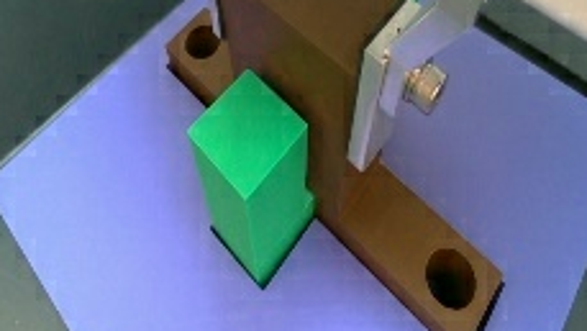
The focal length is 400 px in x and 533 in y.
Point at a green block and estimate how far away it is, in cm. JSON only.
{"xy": [249, 147], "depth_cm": 13.5}
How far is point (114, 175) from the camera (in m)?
0.195
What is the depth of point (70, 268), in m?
0.176
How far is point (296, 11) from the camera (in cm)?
12.7
